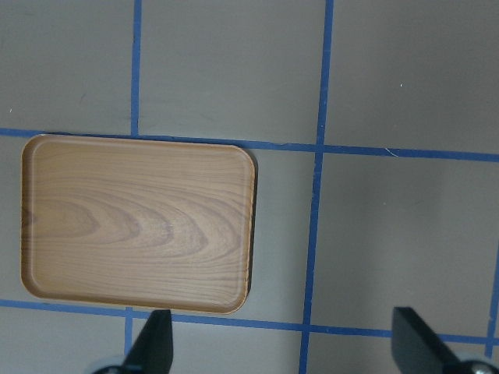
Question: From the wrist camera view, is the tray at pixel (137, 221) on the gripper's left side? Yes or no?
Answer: Yes.

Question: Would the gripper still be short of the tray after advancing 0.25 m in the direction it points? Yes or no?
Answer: Yes.

